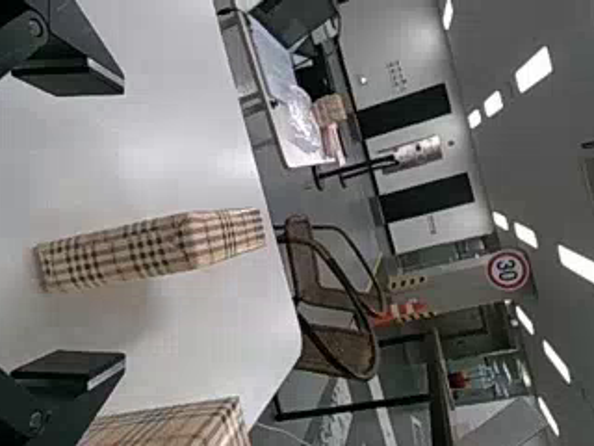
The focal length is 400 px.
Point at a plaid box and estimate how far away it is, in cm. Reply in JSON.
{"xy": [175, 244], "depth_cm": 20.7}
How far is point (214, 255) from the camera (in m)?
0.225
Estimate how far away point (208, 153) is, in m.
0.499
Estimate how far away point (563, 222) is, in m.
5.193
